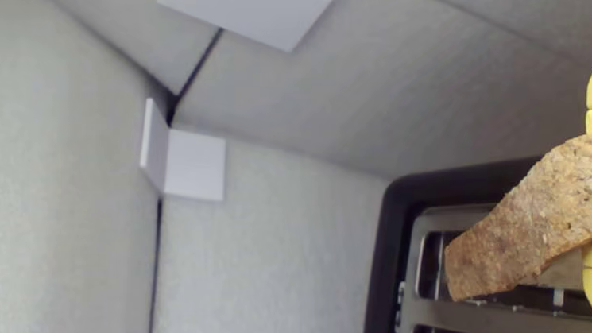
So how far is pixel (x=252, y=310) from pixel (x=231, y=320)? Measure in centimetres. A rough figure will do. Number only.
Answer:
2
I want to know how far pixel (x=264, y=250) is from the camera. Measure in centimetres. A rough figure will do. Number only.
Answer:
57
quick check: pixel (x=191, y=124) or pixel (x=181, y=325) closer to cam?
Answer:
pixel (x=181, y=325)
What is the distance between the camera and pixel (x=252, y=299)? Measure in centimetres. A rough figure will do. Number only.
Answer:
54
